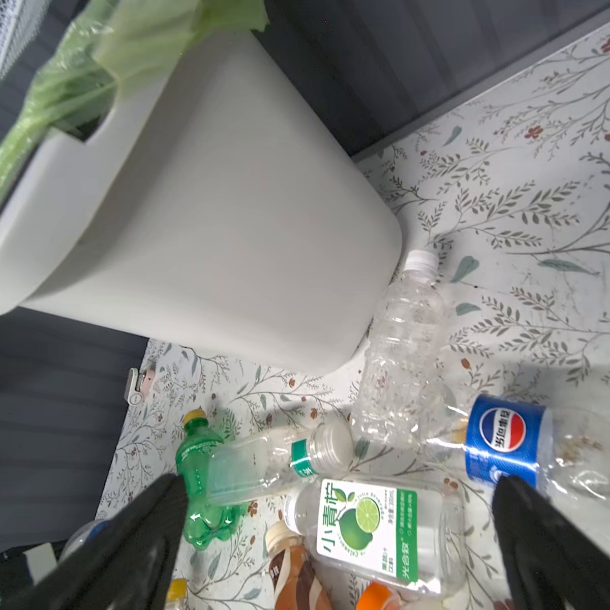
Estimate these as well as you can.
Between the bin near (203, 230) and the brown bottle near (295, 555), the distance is 28.2 cm.
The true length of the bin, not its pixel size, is 28.4 cm.
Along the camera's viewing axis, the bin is 21.9 cm out.
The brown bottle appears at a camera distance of 31.3 cm.
